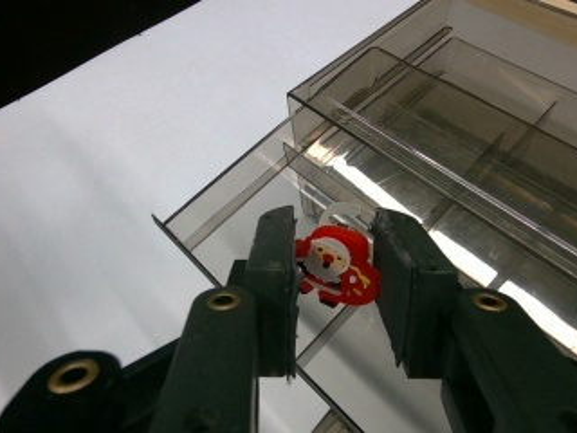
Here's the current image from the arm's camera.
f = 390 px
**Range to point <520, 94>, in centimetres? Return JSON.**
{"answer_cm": 22.6}

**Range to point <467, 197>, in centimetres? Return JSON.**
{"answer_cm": 13.8}

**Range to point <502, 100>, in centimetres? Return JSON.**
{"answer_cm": 23.5}

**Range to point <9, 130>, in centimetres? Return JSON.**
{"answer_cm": 34.1}

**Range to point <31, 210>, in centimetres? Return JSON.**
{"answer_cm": 29.3}

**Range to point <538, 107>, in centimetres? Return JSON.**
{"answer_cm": 22.2}

